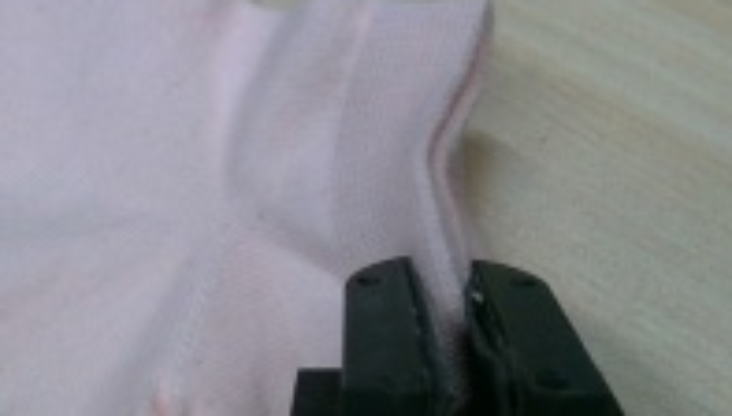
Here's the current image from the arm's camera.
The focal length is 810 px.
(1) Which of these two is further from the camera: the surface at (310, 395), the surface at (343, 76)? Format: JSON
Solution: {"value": "surface at (343, 76)"}
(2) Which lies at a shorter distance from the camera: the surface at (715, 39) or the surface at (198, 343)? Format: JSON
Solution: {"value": "surface at (198, 343)"}
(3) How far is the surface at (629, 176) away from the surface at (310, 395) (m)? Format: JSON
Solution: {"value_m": 0.073}
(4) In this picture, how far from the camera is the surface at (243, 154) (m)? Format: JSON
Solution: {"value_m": 0.118}
